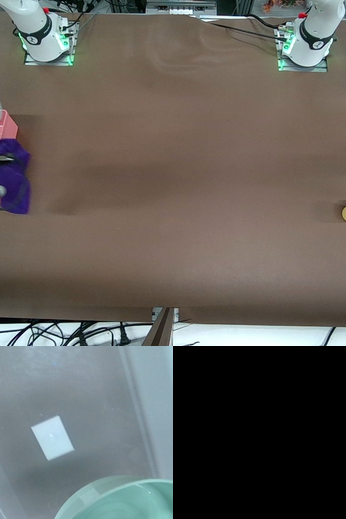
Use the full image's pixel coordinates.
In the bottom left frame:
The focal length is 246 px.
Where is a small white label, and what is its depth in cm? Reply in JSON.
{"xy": [53, 437], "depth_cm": 28.8}
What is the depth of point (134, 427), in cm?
28.2
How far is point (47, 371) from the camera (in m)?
0.26
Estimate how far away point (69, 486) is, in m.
0.32
